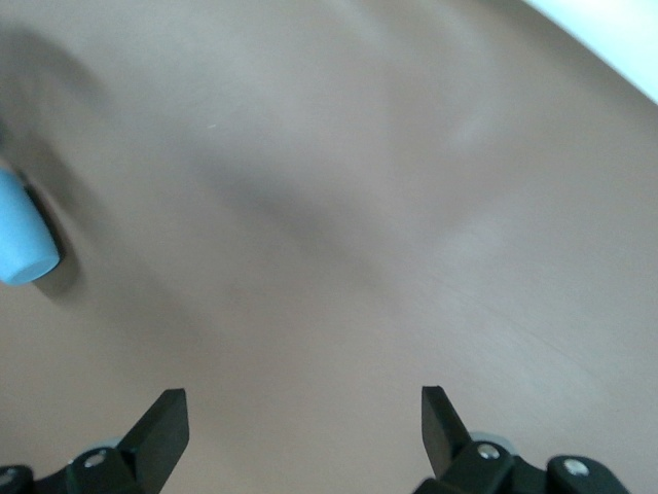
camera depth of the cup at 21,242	39.4cm
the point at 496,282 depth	36.9cm
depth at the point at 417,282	38.1cm
